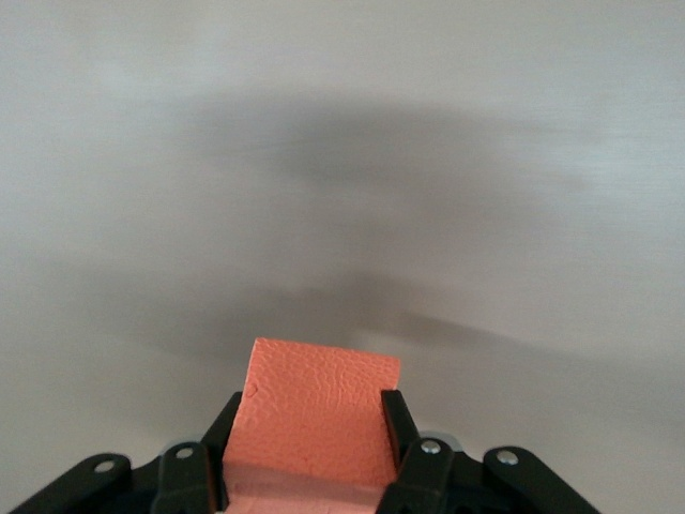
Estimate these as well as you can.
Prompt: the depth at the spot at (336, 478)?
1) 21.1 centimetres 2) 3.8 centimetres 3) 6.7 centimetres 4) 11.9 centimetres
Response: 4

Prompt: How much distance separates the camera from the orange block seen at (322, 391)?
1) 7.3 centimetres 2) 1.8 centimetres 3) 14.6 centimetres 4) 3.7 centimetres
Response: 3

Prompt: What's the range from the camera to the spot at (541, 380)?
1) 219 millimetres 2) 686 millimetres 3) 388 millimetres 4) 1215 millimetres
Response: 1

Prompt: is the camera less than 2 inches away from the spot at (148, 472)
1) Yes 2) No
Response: 2

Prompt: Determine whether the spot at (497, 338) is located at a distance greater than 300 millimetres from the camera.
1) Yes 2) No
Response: 2

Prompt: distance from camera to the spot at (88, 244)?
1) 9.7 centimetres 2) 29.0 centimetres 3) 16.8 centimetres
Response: 2

